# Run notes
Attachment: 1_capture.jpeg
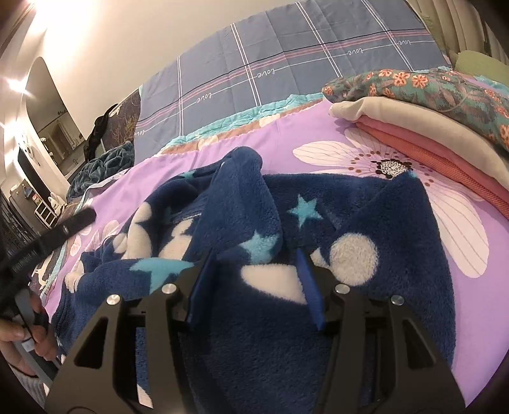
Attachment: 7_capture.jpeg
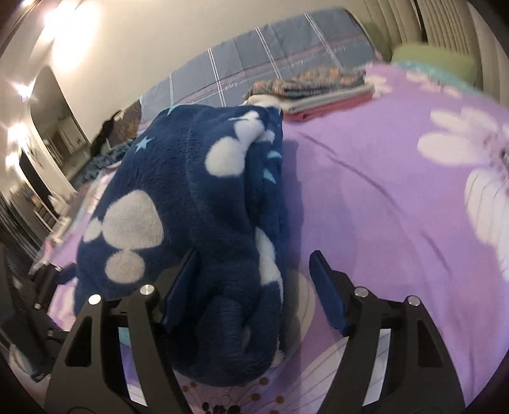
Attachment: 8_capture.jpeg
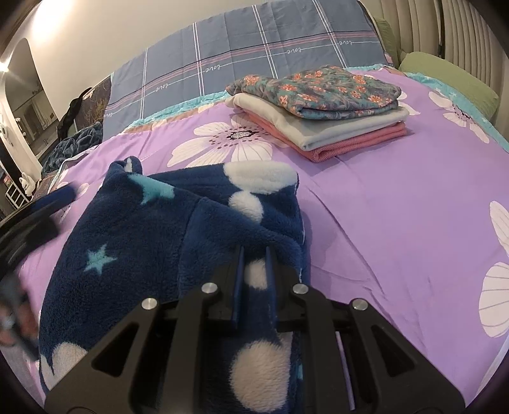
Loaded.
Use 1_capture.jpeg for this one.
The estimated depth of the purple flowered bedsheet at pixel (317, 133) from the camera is 10.8 in.
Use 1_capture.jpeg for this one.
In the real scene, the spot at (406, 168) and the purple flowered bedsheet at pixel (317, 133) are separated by 6.0 in, point to point.
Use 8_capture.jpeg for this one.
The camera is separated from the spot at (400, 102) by 12.6 in.
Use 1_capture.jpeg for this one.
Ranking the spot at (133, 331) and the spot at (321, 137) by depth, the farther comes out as the spot at (321, 137).
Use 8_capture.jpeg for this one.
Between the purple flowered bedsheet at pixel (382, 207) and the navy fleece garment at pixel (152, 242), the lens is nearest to the navy fleece garment.
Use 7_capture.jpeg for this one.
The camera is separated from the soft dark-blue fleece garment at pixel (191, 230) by 4.4 in.
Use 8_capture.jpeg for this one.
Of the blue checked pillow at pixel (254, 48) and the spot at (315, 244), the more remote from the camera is the blue checked pillow at pixel (254, 48).
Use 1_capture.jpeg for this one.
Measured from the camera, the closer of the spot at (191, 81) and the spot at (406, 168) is the spot at (406, 168).
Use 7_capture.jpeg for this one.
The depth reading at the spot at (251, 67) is 33.5 in.
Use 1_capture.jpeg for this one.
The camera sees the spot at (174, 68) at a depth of 28.3 in.
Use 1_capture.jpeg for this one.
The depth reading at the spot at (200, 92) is 26.4 in.
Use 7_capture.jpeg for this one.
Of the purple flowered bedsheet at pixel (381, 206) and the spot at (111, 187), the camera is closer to the purple flowered bedsheet at pixel (381, 206).
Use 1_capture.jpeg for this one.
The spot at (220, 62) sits 25.1 in from the camera.
